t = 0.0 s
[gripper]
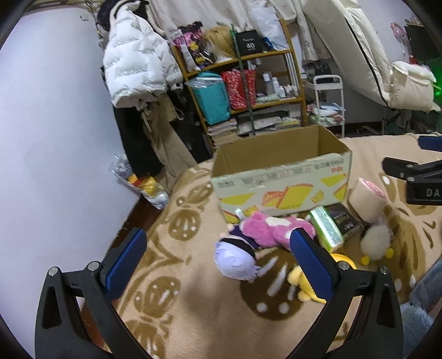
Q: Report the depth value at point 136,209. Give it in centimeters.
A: about 116.1cm
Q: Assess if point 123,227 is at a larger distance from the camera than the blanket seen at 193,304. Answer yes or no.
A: yes
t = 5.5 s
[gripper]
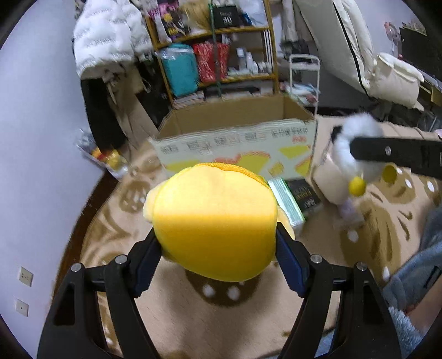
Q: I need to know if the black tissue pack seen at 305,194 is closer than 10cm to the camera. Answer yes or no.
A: no
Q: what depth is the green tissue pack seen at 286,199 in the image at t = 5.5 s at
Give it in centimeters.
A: about 20.8cm
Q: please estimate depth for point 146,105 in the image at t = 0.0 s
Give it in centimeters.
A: about 84.8cm
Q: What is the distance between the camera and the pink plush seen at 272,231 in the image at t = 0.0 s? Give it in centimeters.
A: about 23.6cm
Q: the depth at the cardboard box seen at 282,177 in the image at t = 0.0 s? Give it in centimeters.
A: about 25.1cm
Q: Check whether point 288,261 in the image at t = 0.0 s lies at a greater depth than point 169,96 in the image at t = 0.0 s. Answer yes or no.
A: no
